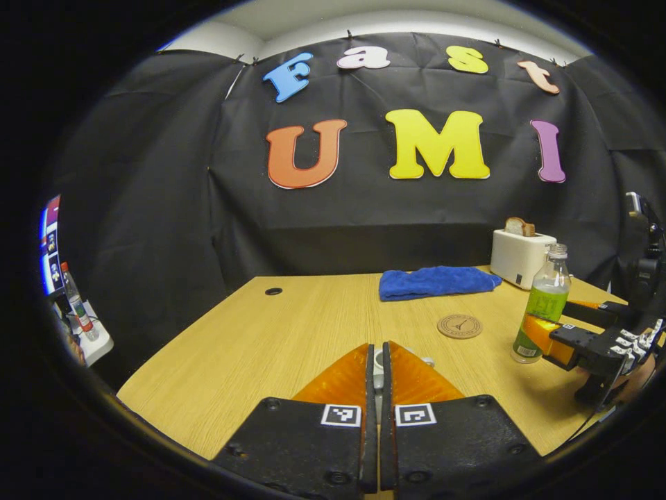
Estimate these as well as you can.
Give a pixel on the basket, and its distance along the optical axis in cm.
I can't see the basket here.
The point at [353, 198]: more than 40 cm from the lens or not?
yep
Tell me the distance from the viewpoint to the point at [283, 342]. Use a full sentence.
The distance between the lens and the point at [283, 342] is 36.7 cm.
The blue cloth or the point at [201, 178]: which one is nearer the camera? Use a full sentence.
Depth-wise, of the blue cloth and the point at [201, 178], the nearer is the blue cloth.
